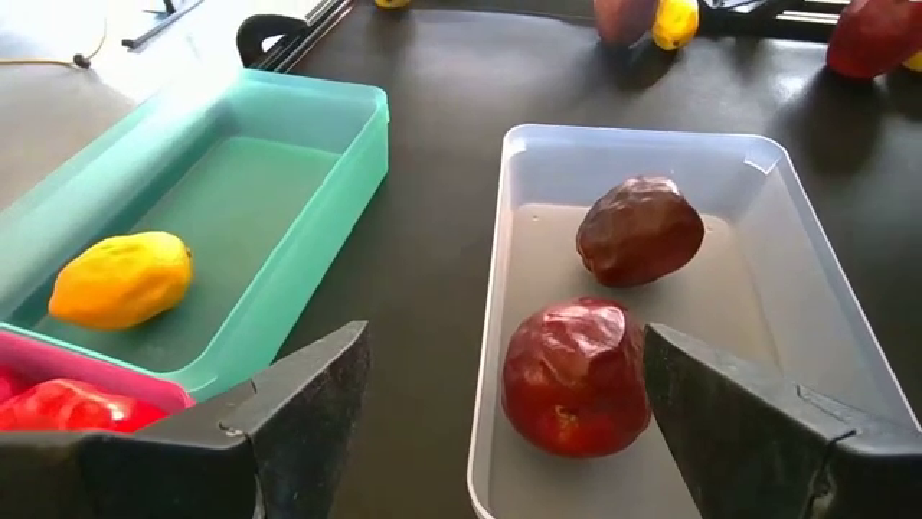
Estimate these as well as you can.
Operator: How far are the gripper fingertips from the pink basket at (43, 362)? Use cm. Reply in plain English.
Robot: The distance from the fingertips to the pink basket at (43, 362) is 25.4 centimeters.
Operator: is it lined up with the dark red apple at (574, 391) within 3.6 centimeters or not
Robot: No
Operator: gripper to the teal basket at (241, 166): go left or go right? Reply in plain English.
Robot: Horizontally, the teal basket at (241, 166) is offset from the gripper to the left.
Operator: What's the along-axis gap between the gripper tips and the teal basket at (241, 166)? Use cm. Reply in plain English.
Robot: Measured along the approach axis, the fingertips are short of the teal basket at (241, 166) by 30.8 centimeters.
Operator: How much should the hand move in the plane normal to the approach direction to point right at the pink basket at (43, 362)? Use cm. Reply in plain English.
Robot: Aligning the claw with the pink basket at (43, 362) in the gripper's own frame takes 22.1 centimeters left and 6.9 centimeters down.
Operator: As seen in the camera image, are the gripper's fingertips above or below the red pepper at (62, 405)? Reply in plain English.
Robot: In the camera image, the gripper's fingertips are above the red pepper at (62, 405).
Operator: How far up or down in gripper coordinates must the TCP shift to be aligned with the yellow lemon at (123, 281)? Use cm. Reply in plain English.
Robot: The up/down offset of the yellow lemon at (123, 281) from the tool axis, in the gripper's frame, is 4.6 centimeters down.
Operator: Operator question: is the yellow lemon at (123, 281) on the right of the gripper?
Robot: No
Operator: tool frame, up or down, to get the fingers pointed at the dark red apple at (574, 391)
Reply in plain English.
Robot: In the gripper's frame, the vertical direction toward the dark red apple at (574, 391) is down.
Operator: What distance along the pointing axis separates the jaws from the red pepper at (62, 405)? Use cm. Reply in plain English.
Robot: In the gripper's forward direction, the gap from the tips to the red pepper at (62, 405) measures 6.7 centimeters.
